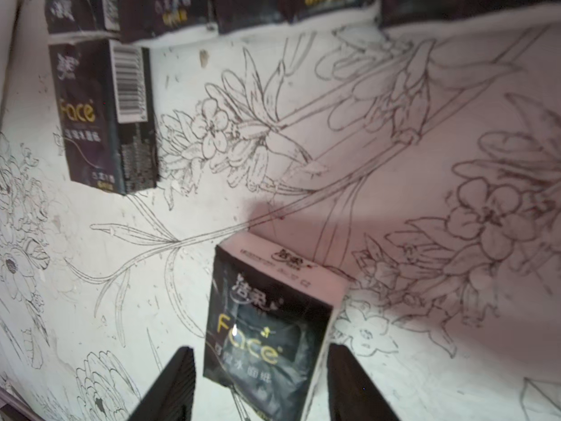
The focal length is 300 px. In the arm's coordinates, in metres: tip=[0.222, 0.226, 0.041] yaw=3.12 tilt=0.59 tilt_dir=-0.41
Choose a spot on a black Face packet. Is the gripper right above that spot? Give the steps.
Black Face packet: pixel (269, 323)
Spot straight below the gripper: (279, 343)
Offset right in the picture ≈ -0.004 m
Offset up in the picture ≈ 0.006 m
Picture right, in the arm's axes = (cos(yaw), sin(yaw)) = (cos(3.12), sin(3.12)) = (-1.000, 0.022)
Picture up, in the arm's axes = (-sin(yaw), cos(yaw)) = (-0.022, -1.000)
Move = offset right * picture right + offset up * picture up = -0.004 * (-1.000, 0.022) + 0.006 * (-0.022, -1.000) = (0.004, -0.006) m
New position = tip + move = (0.222, 0.226) + (0.004, -0.006) = (0.226, 0.220) m
Length of the move = sqrt(0.004^2 + (-0.006)^2) = 0.007 m
Lined up (within 0.02 m)? 0.007 < 0.02, so yes
